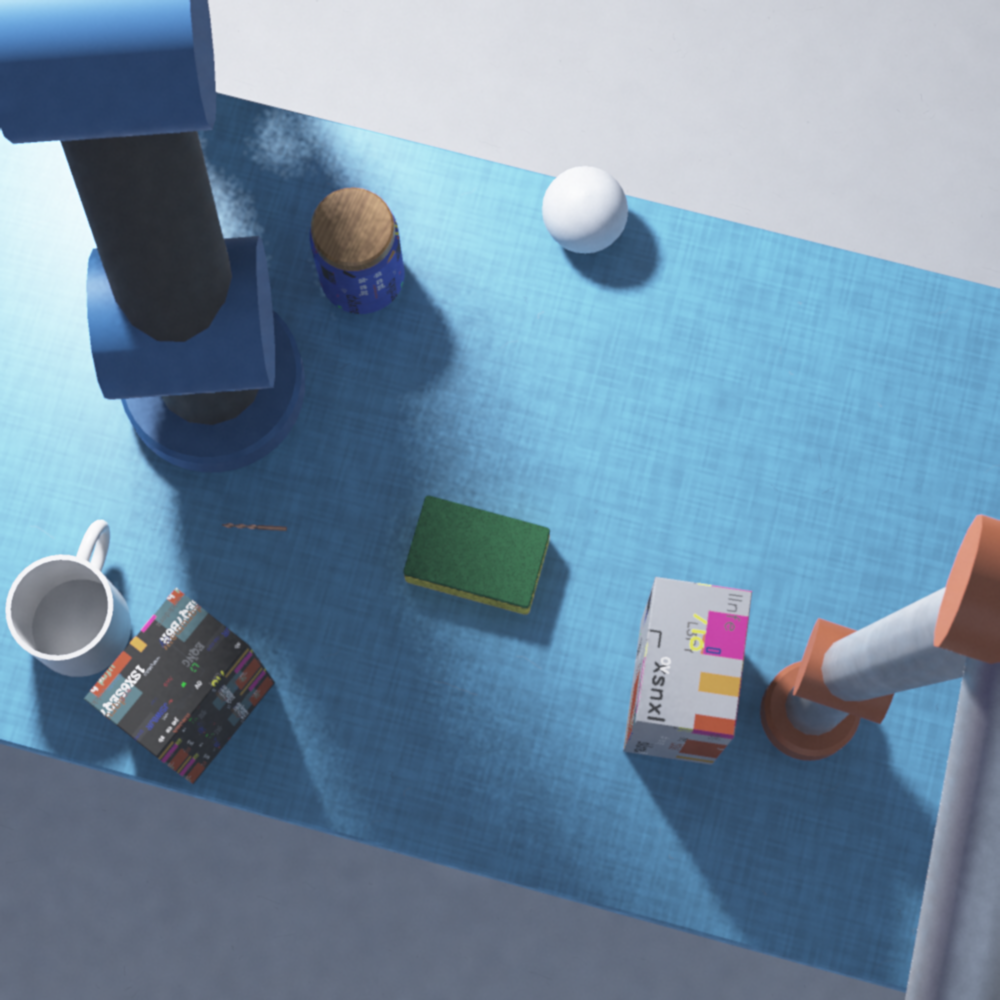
Question: Report the depth value at point (x=81, y=318). I need it in meters. Digits only.
Answer: 1.63

Question: Between the sponge at (x=476, y=554) and the box at (x=688, y=671), how far is it, in meters? Digits only.
Answer: 0.22

Question: Is the box at (x=688, y=671) out past 3 meters from the camera?
Answer: No.

Question: Looking at this photo, is the sponge at (x=476, y=554) or point (x=402, y=129) farther from where the picture was taken?
Answer: point (x=402, y=129)

Question: If I'm looking through this camera, how far away is the ball at (x=585, y=209), in meters? Digits only.
Answer: 1.58

Question: Say the depth of point (x=182, y=415). I need it in meters. Digits only.
Answer: 1.56

Question: How far away from the viewer does point (x=809, y=790) sit, in meters? Digits only.
Answer: 1.54

